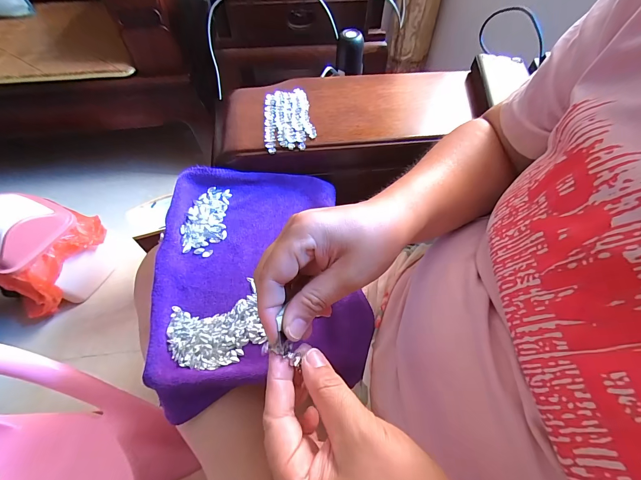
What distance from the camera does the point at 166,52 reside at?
873mm

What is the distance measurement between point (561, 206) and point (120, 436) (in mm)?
694

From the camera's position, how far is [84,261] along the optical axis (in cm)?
92.2

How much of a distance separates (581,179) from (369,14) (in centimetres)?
88.2

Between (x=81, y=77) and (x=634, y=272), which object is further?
(x=81, y=77)

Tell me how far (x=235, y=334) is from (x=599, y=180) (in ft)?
0.984

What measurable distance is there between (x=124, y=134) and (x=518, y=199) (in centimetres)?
124.5

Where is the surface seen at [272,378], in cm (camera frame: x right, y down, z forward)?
(-3.0, 8.6, 18.2)

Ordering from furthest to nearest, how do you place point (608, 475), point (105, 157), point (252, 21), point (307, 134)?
point (105, 157) > point (252, 21) > point (307, 134) > point (608, 475)

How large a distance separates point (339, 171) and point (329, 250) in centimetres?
24.3

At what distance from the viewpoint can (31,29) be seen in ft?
3.145

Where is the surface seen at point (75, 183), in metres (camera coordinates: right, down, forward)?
(-0.892, -0.208, 1.078)

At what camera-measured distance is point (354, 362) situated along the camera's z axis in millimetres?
303

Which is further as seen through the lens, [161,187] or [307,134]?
[161,187]

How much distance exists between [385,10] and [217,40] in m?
0.473

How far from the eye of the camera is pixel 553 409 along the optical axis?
0.150m

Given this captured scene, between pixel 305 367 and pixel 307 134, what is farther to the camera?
pixel 307 134

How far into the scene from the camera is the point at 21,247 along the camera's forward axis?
704 millimetres

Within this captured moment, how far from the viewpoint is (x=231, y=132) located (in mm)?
379

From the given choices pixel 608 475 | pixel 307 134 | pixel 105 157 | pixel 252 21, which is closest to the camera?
pixel 608 475

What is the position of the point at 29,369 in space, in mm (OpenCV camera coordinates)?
(-441, 197, 447)

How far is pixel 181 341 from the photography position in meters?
0.287

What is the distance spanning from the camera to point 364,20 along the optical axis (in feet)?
2.742
